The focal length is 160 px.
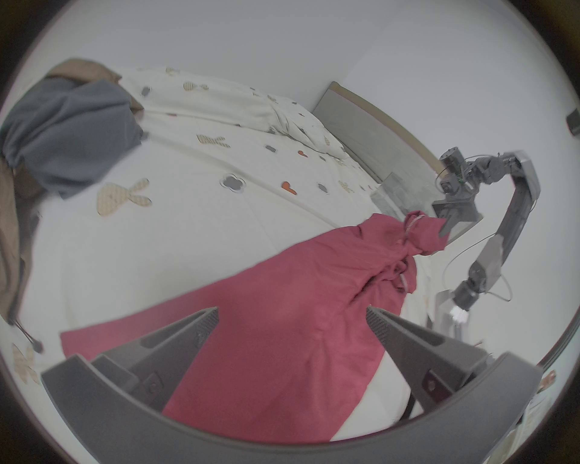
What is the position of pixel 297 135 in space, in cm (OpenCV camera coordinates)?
(3.1, -39.6, 57.9)

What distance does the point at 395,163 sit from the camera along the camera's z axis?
88.0 cm

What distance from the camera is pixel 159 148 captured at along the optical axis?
0.719 ft

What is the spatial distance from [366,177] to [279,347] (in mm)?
1028

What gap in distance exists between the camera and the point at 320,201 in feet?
1.26

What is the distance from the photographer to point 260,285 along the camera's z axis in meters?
0.17

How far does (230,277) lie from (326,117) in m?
1.46

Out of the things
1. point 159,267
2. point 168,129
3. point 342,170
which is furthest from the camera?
point 342,170

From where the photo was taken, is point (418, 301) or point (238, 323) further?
point (418, 301)

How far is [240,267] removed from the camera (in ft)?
0.61

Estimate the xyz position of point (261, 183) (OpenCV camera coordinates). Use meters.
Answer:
(-0.057, -0.096, 0.299)

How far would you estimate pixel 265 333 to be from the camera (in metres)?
0.14

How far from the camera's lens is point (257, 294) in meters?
0.17

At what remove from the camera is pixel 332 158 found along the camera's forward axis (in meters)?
0.72

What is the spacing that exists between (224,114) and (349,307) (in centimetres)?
59.8

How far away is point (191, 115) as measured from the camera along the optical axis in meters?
0.35

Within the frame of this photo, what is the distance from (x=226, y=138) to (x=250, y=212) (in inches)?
10.13

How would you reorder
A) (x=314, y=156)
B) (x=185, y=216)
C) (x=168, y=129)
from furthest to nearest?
(x=314, y=156) → (x=168, y=129) → (x=185, y=216)

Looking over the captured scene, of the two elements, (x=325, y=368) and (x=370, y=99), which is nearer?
(x=325, y=368)

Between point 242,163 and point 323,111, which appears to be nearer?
point 242,163

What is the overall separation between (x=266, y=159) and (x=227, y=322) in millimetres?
371

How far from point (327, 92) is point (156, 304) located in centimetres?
163.6

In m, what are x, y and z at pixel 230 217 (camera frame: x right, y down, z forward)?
(-0.087, -0.022, 0.221)
